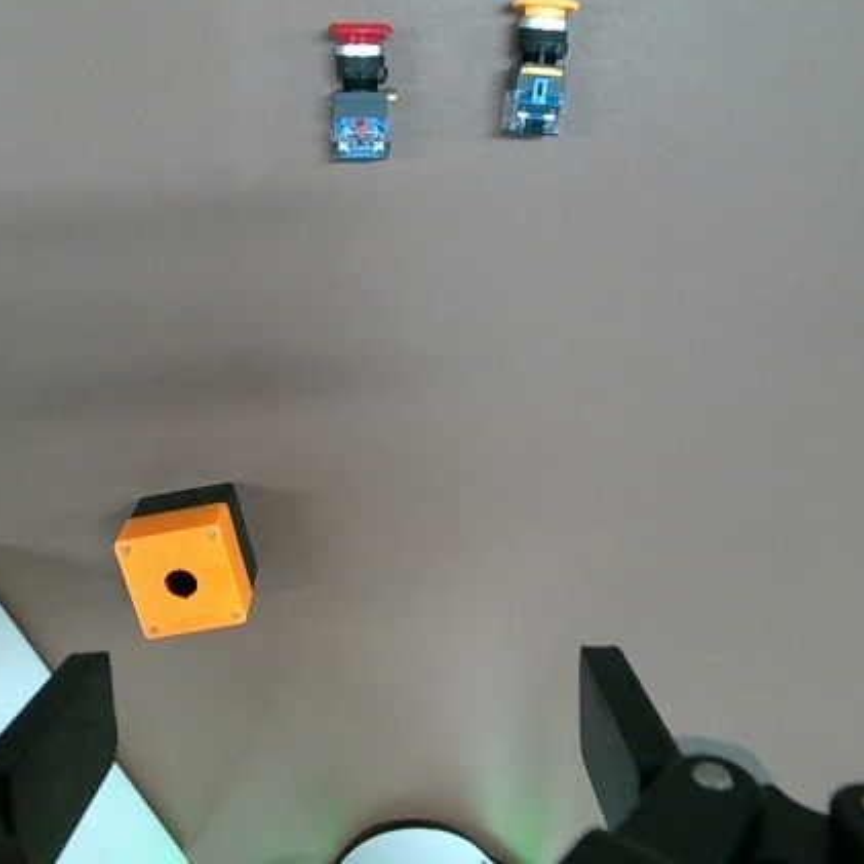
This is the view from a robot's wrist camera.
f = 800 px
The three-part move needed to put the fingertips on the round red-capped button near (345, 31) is one inch left, nine inches up and thirteen inches forward.
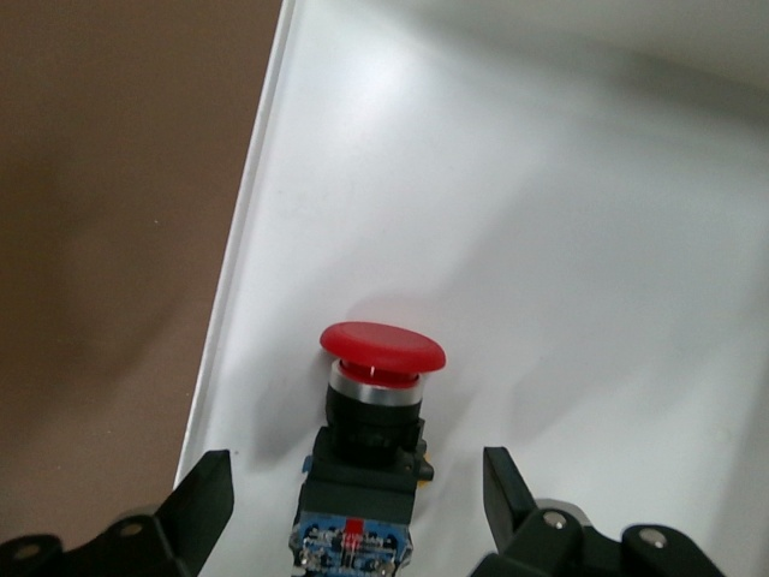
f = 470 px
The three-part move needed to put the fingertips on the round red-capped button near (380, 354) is zero inches right, two inches up and one inch back.
